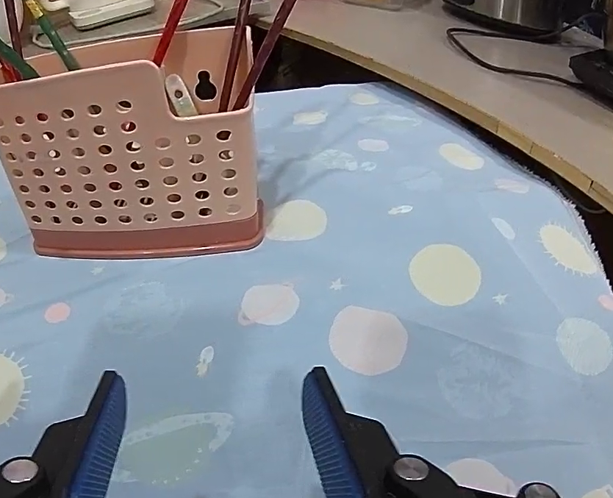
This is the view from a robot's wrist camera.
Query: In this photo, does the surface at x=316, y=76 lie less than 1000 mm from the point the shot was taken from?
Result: Yes.
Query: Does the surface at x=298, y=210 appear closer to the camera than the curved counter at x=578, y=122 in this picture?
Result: Yes.
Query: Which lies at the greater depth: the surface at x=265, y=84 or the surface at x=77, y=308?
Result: The surface at x=265, y=84.
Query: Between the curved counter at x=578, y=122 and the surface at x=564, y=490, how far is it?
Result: 407 mm.
